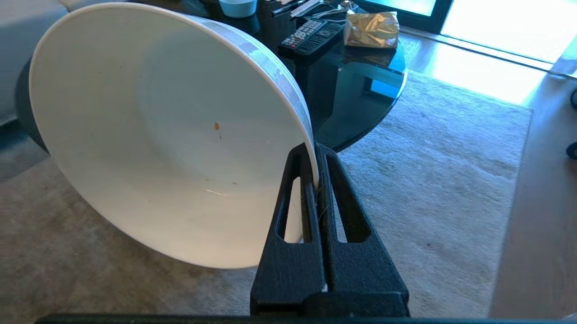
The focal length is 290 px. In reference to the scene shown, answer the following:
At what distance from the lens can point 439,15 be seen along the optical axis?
5.639ft

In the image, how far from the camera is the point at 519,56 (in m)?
1.619

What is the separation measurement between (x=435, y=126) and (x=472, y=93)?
0.358 meters

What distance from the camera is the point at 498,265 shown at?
2.741ft

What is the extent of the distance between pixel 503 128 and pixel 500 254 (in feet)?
2.080

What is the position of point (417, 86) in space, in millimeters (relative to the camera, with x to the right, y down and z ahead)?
(633, -388, 1437)

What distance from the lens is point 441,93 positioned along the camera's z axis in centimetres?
139.6

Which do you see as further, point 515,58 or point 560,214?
point 515,58

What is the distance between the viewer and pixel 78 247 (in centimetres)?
85.6

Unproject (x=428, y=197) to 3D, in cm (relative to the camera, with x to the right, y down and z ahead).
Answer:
(47.3, 11.5, 99.1)

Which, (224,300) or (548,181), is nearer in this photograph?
(224,300)

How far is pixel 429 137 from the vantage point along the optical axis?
119.2cm

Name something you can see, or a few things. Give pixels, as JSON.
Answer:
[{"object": "dish", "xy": [157, 135]}]

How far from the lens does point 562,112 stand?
1312 mm

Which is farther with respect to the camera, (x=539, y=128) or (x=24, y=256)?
(x=539, y=128)

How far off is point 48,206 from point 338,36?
105.6cm

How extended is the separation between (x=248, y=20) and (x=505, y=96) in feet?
4.173

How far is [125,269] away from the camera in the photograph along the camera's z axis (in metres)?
0.815
